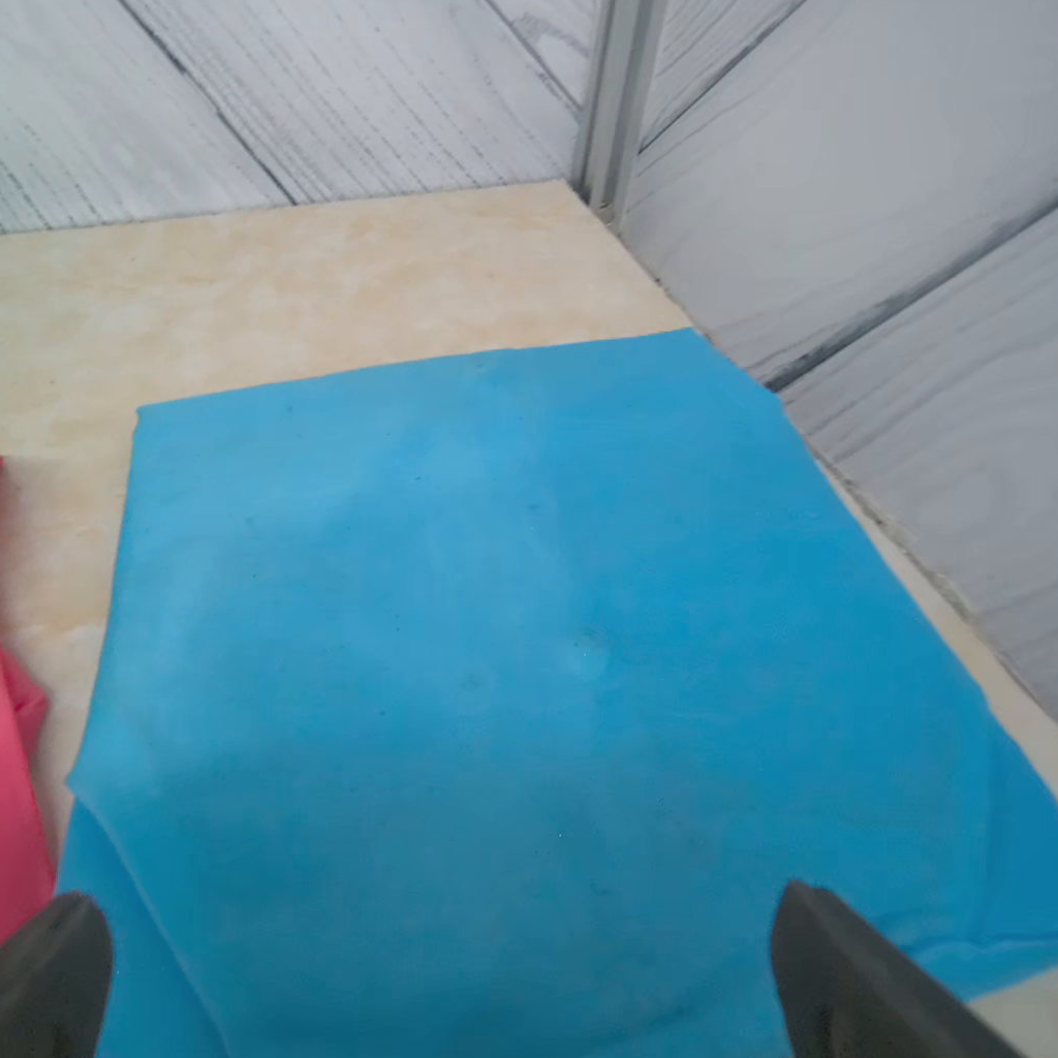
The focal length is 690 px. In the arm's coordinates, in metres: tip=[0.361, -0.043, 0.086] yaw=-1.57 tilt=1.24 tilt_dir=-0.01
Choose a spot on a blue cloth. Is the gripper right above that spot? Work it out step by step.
Blue cloth: at (538, 650)
Spot straight below the gripper: (439, 999)
Error right in the picture ≈ 0.026 m
Error up in the picture ≈ 0.075 m
Picture right, in the arm's axes = (cos(yaw), sin(yaw)) = (cos(-1.57), sin(-1.57)) = (0.001, -1.000)
Picture up, in the arm's axes = (-sin(yaw), cos(yaw)) = (1.000, 0.001)
Move = error right × picture right + error up × picture up = 0.026 × (0.001, -1.000) + 0.075 × (1.000, 0.001) = (0.075, -0.026) m
New position = tip + move = (0.361, -0.043) + (0.075, -0.026) = (0.436, -0.069) m
Length of the move = √(0.075² + (-0.026)²) = 0.079 m
Lined up (within 0.02 m)? 0.079 ≥ 0.02, so no
